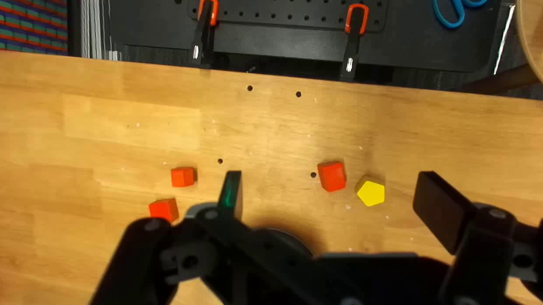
Operator: Compute the depth of point column 328, row 235 in camera coordinates.
Robot: approx. 53.4 centimetres
Operator: hey which is further back, point column 507, row 48 or point column 341, row 31
Robot: point column 507, row 48
Operator: the depth at point column 99, row 192?
Robot: approx. 60.7 centimetres
Operator: the depth at point column 299, row 198?
Robot: approx. 53.5 centimetres
Operator: How far from the camera would you say point column 491, row 250 is?
Robot: approx. 8.8 centimetres
Operator: distance from camera to point column 466, row 128?
Robot: approx. 47.0 centimetres
Operator: Let me check the distance from point column 466, row 128 to point column 491, row 250.
Robot: approx. 44.7 centimetres
